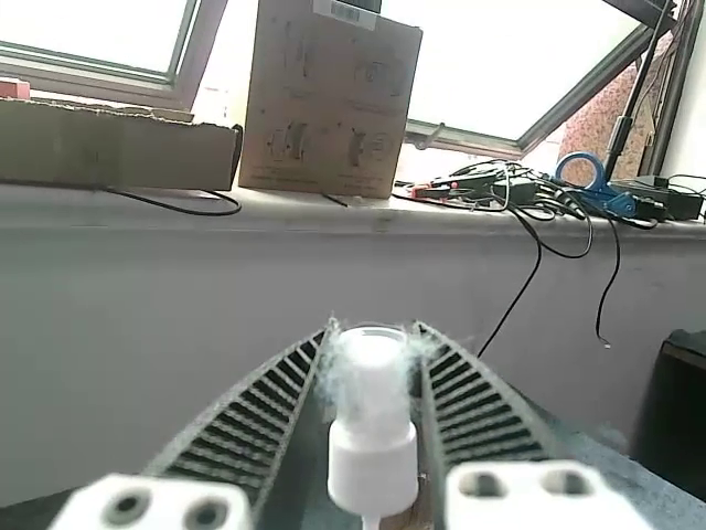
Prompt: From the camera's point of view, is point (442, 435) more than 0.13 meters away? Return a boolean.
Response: false

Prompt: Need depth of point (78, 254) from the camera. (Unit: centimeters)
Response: 39.0 centimeters

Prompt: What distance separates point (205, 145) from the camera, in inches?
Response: 15.1 inches

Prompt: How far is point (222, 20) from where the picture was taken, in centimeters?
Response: 72.1 centimeters

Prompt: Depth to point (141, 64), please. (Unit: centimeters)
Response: 72.1 centimeters

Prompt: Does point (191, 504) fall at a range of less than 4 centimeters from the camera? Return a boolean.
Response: false

